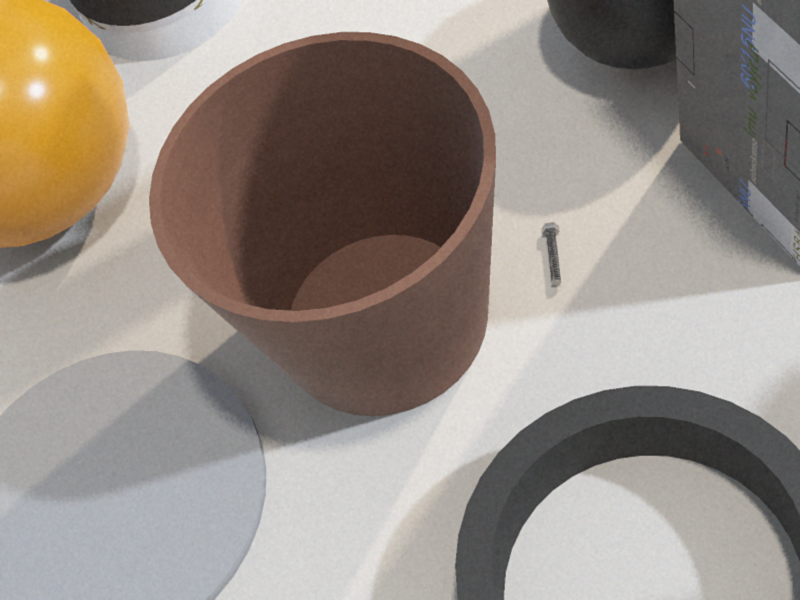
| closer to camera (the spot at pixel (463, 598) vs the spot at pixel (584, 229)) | spot at pixel (463, 598) |
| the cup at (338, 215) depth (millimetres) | 408 |
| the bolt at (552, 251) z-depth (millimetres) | 402 |
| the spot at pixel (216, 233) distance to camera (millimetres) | 373 |
